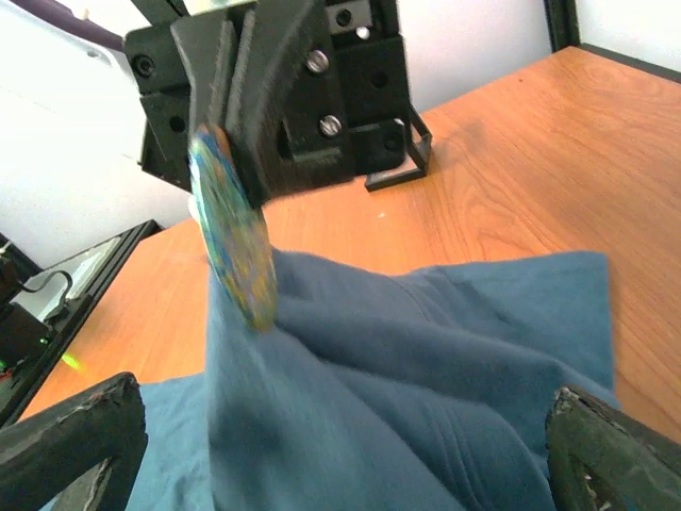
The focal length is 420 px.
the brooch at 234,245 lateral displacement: 22 mm left
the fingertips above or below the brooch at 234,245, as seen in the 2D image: below
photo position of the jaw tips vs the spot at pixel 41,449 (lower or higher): higher
